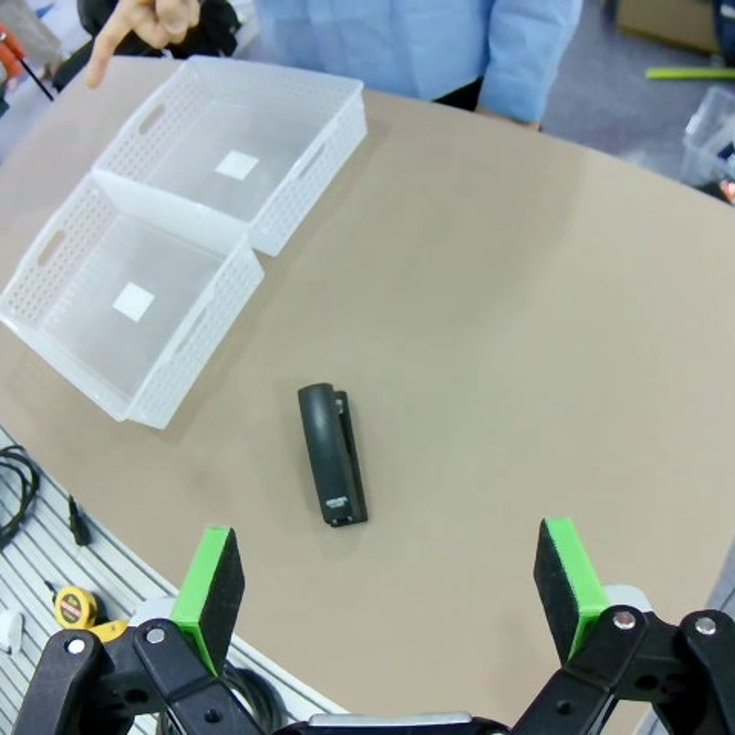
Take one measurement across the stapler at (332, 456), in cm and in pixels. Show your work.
Actual size ≈ 11.8 cm
Edges: (320, 383), (344, 526)
Size in the image = √((344 - 320)² + (526 - 383)²) = 145 px
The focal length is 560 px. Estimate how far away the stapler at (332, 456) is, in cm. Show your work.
Depth = focal length × actual size / size in the image = 560 × 11.8 / 145 = 45.6 cm
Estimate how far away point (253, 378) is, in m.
0.528
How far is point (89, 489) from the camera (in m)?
0.526
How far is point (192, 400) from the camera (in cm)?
53.5
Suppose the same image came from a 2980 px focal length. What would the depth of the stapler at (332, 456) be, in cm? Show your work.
Depth = focal length × actual size / size in the image = 2980 × 11.8 / 145 = 242.5 cm
